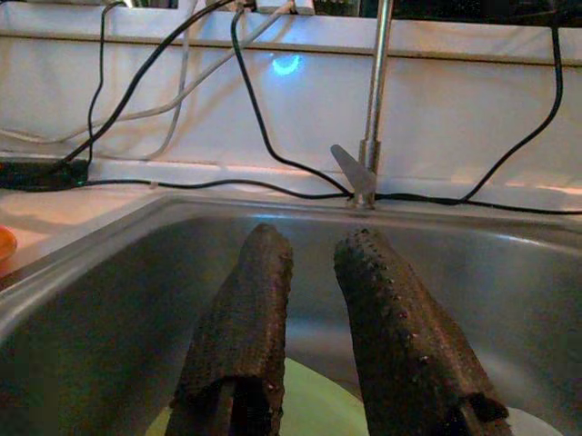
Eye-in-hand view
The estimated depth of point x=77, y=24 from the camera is 48.4 centimeters.
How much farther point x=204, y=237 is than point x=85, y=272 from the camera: 15.7 centimeters.
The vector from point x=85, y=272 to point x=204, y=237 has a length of 16.7 centimeters.
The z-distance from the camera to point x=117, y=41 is 49.3 centimeters.
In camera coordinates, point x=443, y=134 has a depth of 51.2 centimeters.
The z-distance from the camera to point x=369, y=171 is 44.9 centimeters.
